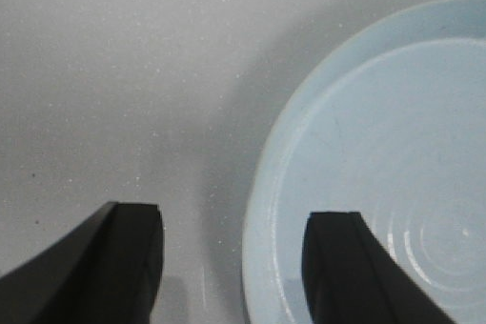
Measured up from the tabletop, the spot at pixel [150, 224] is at 73 millimeters.
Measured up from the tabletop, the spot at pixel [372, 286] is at 97 millimeters.
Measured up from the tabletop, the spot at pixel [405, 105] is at 0 millimeters.
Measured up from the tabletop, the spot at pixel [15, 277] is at 97 millimeters.
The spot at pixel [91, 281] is 91 millimeters above the tabletop.
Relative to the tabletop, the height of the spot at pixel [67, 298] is 100 millimeters.
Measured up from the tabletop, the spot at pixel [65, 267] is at 94 millimeters.
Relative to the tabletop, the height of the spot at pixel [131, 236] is 77 millimeters.
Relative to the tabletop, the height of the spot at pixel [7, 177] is 0 millimeters.
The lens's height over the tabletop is 180 millimeters.
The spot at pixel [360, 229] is 76 millimeters above the tabletop.
